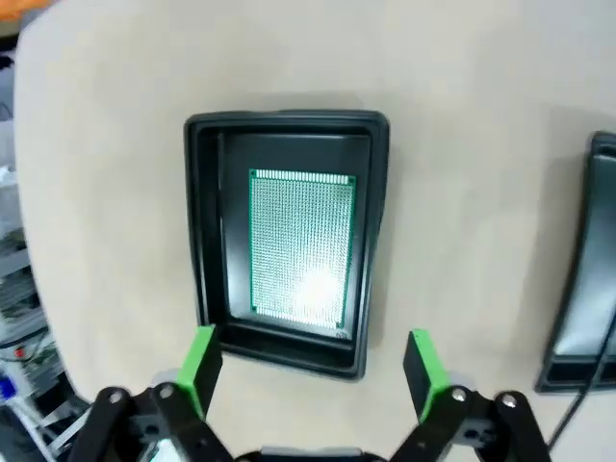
> Range to the BCB at column 301, row 245 (mm)?
256 mm.
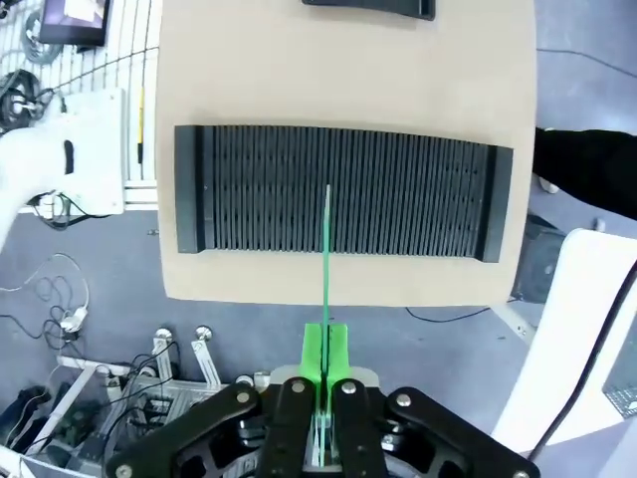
> Range to the black slotted rack at column 248, row 189 (mm)?
487 mm.
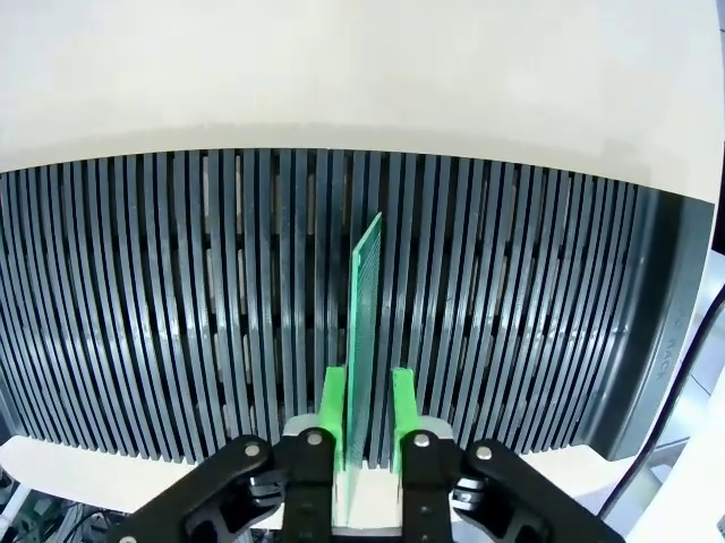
> Range to the spot at pixel column 502, row 105 (mm)?
187 mm.
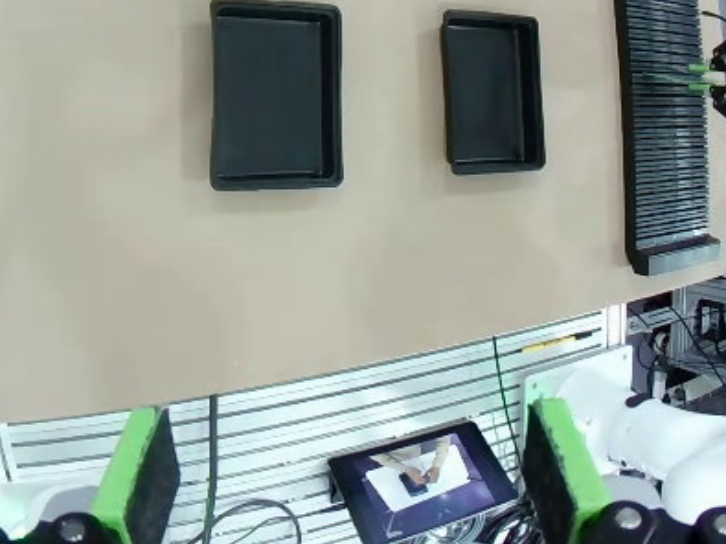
> Range to the black ribbed rack at column 666, row 107 (mm)?
881 mm.
